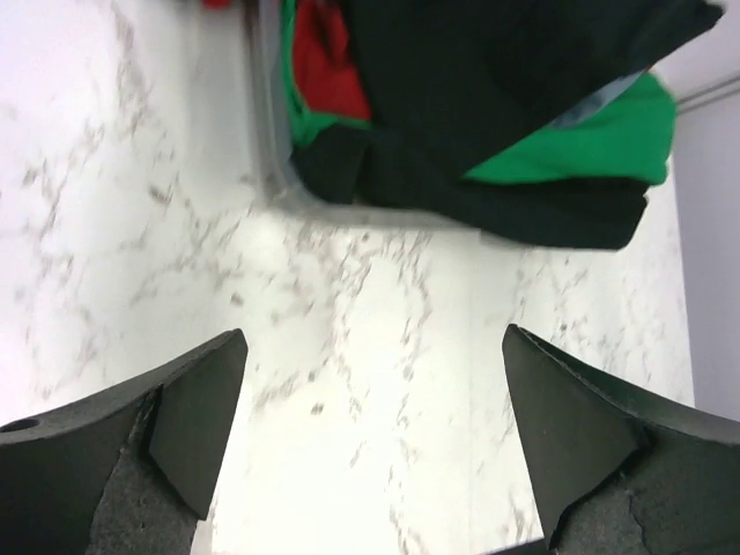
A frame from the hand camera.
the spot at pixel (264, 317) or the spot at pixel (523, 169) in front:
the spot at pixel (264, 317)
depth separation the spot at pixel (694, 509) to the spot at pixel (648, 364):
59.5cm
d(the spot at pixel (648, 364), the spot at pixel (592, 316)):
15.3cm
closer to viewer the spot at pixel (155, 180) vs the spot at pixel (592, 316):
the spot at pixel (155, 180)
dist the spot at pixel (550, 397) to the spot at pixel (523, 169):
35.8cm
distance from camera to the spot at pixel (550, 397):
10.7cm
